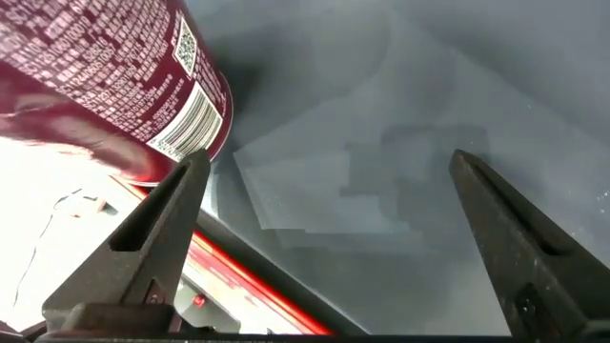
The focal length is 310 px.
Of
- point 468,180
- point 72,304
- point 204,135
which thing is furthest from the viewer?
point 204,135

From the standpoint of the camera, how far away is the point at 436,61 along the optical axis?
15.5 centimetres

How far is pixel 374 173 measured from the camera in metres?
0.142

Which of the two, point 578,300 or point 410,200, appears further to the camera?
point 410,200

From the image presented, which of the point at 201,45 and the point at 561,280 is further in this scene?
the point at 201,45

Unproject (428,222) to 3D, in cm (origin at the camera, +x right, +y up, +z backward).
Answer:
(5.4, -2.3, -13.8)

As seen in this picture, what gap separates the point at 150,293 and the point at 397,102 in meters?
0.126

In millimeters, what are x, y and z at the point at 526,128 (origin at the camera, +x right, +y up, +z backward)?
(106, 20, -149)

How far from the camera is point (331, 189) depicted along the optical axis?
0.141m

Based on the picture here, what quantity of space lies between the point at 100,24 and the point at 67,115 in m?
0.027

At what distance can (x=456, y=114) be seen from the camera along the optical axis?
5.87 inches

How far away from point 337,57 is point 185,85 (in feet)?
0.253

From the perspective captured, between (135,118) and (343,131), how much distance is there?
3.36 inches

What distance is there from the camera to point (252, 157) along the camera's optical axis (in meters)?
0.150

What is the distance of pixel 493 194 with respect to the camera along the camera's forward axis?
3.93 inches

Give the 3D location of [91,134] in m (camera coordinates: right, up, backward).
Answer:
(-0.064, 0.011, -0.094)

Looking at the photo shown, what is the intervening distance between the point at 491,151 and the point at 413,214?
0.049 metres

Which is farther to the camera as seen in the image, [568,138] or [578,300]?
[568,138]

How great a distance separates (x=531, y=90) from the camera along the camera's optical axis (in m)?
0.153

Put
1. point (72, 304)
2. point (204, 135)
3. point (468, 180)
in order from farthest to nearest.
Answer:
point (204, 135), point (468, 180), point (72, 304)

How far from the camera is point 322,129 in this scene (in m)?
0.148

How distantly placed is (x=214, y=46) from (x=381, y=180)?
4.21 inches

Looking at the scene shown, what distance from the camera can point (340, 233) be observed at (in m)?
0.137
